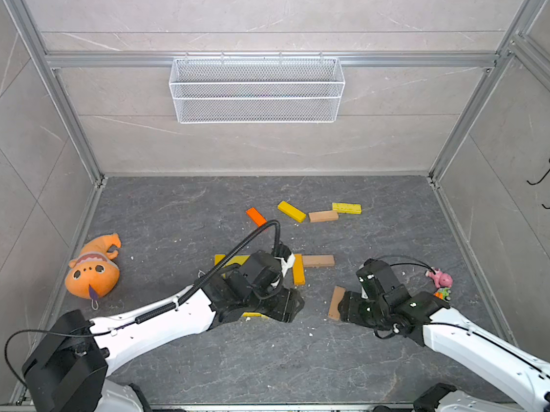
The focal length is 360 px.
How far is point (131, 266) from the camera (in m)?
1.006
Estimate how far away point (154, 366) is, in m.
0.836
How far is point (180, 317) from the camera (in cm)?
52.1
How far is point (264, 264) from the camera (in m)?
0.609
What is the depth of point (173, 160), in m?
1.216
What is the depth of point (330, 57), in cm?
91.5
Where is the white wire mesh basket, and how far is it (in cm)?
(293, 97), 95.2 cm
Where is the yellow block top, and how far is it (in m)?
(292, 212), 1.120 m
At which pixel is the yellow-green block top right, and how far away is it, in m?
(339, 207), 1.128 m
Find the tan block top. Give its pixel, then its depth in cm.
(317, 216), 111.3 cm
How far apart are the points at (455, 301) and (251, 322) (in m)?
0.544
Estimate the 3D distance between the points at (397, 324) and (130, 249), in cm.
74.9
